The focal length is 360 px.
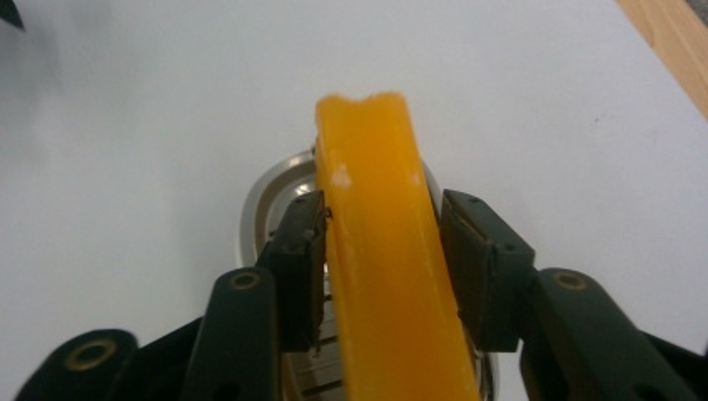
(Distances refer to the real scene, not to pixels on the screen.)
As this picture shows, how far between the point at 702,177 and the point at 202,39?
0.298 meters

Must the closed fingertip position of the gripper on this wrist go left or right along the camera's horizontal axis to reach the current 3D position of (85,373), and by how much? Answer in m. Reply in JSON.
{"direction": "left", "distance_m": 0.048}

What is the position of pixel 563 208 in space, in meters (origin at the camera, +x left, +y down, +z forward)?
(-0.110, 0.003, 0.187)

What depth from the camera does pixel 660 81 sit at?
20.4cm

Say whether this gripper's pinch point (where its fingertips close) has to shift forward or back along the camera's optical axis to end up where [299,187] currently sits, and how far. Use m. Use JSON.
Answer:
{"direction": "forward", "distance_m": 0.085}

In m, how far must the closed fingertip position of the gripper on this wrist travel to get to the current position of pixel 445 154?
0.104

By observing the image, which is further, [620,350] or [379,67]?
[379,67]

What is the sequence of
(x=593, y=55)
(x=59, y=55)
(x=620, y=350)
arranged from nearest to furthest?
(x=620, y=350), (x=593, y=55), (x=59, y=55)

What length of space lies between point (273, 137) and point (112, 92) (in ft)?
0.366

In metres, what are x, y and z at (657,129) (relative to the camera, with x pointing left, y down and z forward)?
(-0.166, -0.039, 0.196)

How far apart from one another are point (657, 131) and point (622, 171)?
3.2cm

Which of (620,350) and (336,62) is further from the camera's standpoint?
(336,62)

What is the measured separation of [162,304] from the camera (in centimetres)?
18.5

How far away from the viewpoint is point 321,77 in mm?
220

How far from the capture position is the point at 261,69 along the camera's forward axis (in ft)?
0.739

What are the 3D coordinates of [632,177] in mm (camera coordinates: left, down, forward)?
(-147, -12, 189)

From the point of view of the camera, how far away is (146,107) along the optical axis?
222 mm

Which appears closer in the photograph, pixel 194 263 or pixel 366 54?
pixel 194 263

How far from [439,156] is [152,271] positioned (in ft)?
0.547

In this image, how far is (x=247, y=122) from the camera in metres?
0.214

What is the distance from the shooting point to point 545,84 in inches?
8.22

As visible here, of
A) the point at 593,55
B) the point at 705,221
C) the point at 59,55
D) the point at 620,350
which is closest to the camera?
the point at 620,350

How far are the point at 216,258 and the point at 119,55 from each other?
0.155 m

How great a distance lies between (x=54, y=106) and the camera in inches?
8.92

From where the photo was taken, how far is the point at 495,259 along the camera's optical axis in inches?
2.87

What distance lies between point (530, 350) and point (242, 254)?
5.96 inches

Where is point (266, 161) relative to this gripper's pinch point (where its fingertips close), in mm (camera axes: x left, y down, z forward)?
(58, -31, 93)
